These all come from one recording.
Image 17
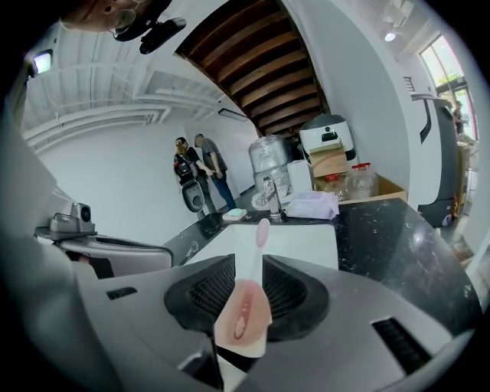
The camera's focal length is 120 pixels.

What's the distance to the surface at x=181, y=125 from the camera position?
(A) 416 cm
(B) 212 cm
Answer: (B) 212 cm
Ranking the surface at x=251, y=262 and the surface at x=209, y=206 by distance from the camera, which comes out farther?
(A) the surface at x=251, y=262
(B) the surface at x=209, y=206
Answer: (B) the surface at x=209, y=206
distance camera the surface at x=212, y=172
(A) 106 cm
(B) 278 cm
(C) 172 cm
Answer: (C) 172 cm
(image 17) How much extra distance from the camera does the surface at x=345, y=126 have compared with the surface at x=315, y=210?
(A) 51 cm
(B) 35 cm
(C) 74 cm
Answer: (A) 51 cm
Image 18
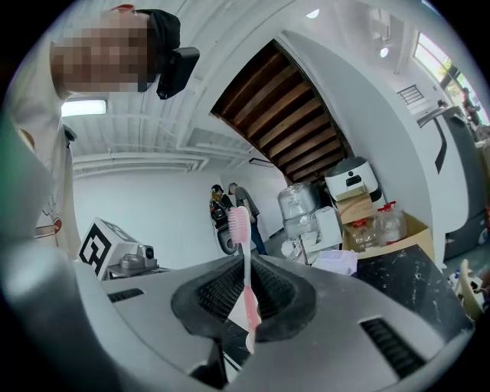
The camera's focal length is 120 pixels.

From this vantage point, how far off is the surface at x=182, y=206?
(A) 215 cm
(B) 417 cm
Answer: (A) 215 cm
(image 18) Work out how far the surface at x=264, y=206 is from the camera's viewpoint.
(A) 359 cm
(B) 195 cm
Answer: (A) 359 cm
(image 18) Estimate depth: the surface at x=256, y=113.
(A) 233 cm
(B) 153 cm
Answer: (B) 153 cm
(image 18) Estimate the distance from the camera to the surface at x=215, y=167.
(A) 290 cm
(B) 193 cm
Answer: (A) 290 cm
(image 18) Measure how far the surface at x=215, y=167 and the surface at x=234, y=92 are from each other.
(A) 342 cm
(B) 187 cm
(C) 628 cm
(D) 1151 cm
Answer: (B) 187 cm
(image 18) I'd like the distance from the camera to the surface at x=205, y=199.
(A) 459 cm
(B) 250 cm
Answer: (B) 250 cm
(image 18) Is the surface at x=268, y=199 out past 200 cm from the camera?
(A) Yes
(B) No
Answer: (A) Yes
